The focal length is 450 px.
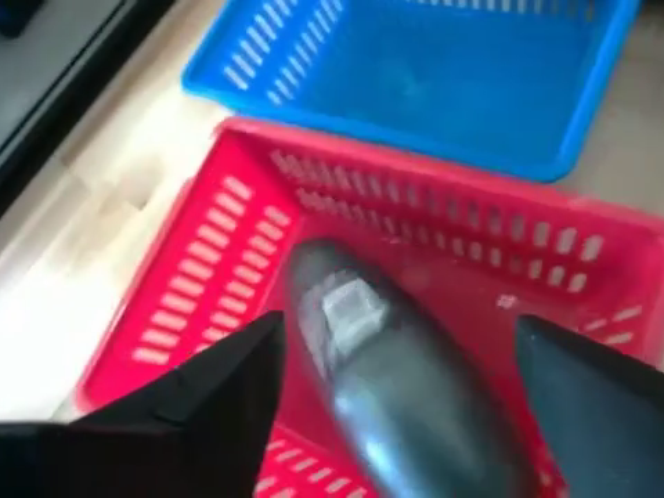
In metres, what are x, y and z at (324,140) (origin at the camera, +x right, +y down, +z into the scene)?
(-0.002, -0.037, 0.153)

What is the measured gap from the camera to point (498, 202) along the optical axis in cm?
12.8

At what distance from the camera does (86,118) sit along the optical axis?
0.999 feet

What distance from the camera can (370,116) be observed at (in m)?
0.218

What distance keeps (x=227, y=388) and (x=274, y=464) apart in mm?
107

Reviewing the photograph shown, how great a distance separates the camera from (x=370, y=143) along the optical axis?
0.514 feet

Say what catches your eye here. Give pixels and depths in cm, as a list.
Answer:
- red basket (213, 249): 18.0 cm

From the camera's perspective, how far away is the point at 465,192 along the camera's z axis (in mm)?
133

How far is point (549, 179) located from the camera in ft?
0.413

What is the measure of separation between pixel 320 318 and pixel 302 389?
0.044 meters

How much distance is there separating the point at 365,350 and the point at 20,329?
0.733 ft

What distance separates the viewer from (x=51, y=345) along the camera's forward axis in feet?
0.815

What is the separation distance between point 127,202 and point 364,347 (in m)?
0.188

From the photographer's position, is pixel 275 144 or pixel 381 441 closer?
pixel 381 441

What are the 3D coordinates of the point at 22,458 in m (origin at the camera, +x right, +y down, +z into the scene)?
(-0.025, 0.017, 0.037)

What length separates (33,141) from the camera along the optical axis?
291mm

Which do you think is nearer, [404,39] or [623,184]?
[623,184]

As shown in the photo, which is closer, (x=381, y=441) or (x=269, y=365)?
(x=269, y=365)
